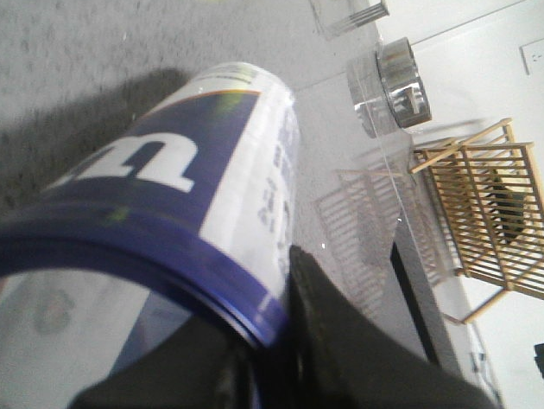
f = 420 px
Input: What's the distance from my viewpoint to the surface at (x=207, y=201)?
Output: Roughly 10 cm
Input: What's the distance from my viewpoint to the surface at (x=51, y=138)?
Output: Roughly 18 cm
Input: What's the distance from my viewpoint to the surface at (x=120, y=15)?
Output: Roughly 24 cm
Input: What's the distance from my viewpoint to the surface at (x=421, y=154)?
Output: Roughly 113 cm
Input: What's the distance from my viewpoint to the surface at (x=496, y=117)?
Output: Roughly 109 cm
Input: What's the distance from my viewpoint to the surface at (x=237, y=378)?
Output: Roughly 7 cm
